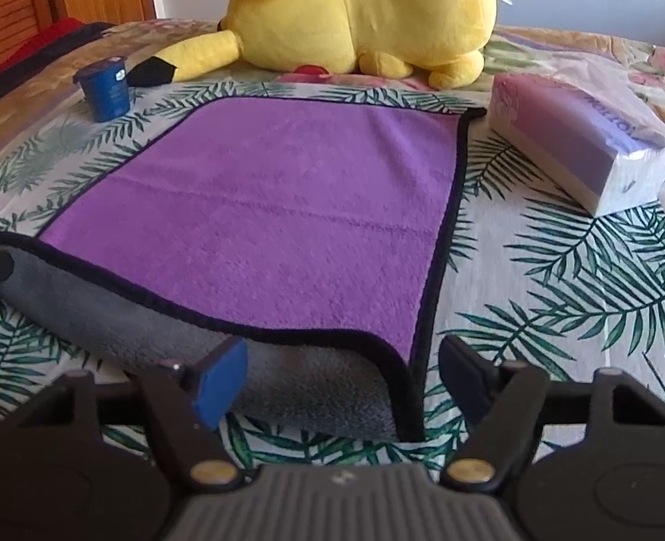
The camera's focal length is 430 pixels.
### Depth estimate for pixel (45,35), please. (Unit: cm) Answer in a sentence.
The camera is separated from pixel (45,35) by 67.0 centimeters.

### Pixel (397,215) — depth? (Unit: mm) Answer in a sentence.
Pixel (397,215) is at a depth of 274 millimeters.

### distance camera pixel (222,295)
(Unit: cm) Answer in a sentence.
The z-distance from the camera to pixel (222,295) is 23.1 centimeters.

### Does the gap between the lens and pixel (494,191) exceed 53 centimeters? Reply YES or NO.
NO

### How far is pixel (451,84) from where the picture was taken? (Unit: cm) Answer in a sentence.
From the lens, pixel (451,84) is about 50.7 centimeters away.

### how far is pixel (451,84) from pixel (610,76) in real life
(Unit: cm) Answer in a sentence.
Pixel (610,76) and pixel (451,84) sit about 29.0 centimeters from each other.

